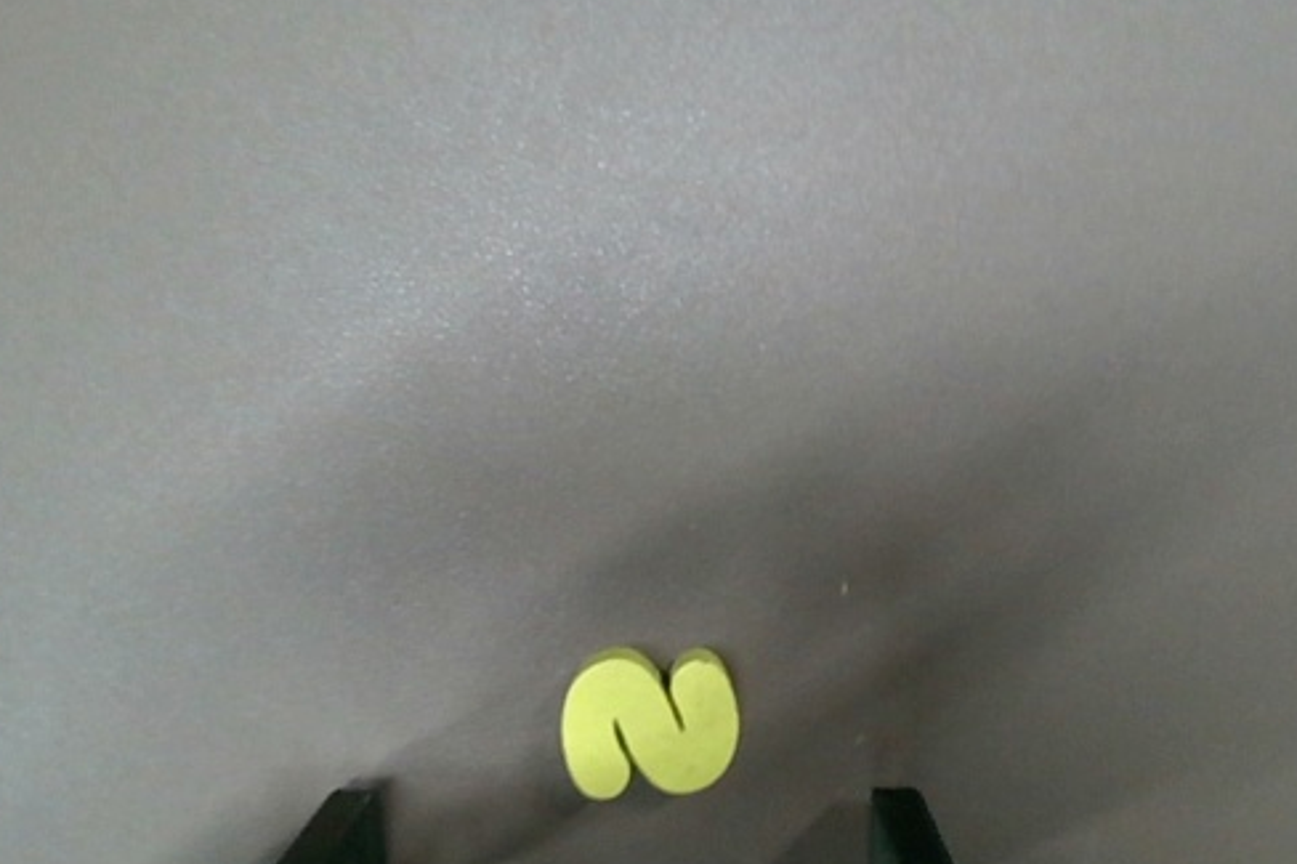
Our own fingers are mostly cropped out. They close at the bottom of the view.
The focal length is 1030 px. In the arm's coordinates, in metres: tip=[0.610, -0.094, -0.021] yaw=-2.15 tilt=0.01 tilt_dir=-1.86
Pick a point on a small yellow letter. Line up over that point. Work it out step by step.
Small yellow letter: pixel (620, 719)
Spot straight below the gripper: (626, 826)
Gap right in the image ≈ 0.000 m
Gap up in the image ≈ 0.024 m
Image right, in the arm's axes = (cos(yaw), sin(yaw)) = (cos(-2.15), sin(-2.15)) = (-0.547, -0.837)
Image up, in the arm's axes = (-sin(yaw), cos(yaw)) = (0.837, -0.547)
Move = gap right · image right + gap up · image up = 0.000 · (-0.547, -0.837) + 0.024 · (0.837, -0.547) = (0.020, -0.013) m
New position = tip + move = (0.610, -0.094) + (0.020, -0.013) = (0.630, -0.107) m
Distance to move = √(0.020² + (-0.013)²) = 0.024 m
Lined up to begin with (within 0.02 m)? 0.024 ≥ 0.02, so no
